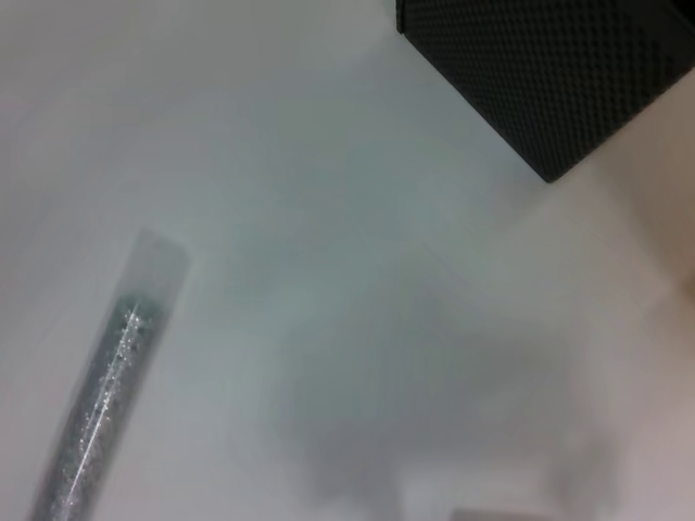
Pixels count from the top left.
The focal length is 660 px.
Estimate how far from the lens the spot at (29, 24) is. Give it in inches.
8.7 in
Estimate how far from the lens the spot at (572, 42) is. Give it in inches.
5.2 in
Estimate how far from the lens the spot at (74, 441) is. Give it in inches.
8.1 in
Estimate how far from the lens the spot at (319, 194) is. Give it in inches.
8.3 in
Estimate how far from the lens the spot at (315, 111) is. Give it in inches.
8.4 in
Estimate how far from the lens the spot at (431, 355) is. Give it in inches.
8.0 in
